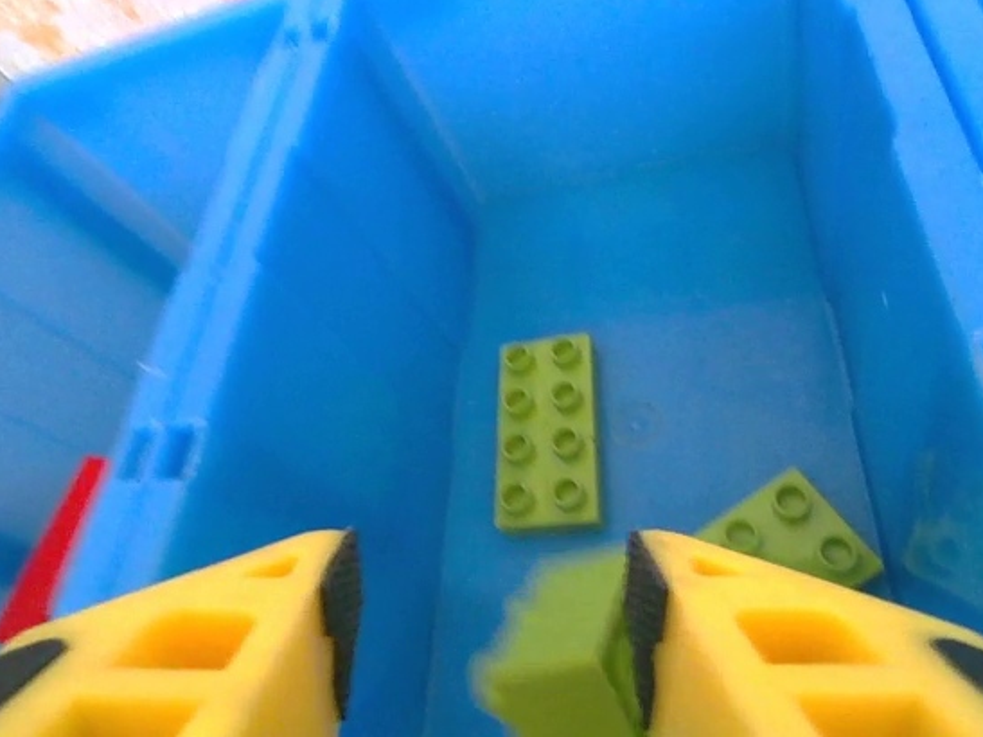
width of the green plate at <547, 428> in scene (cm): 3.1
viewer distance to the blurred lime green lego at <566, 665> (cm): 10.4
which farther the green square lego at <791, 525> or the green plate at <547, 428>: green plate
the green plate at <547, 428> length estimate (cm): 6.3
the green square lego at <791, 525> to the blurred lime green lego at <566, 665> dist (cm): 10.3
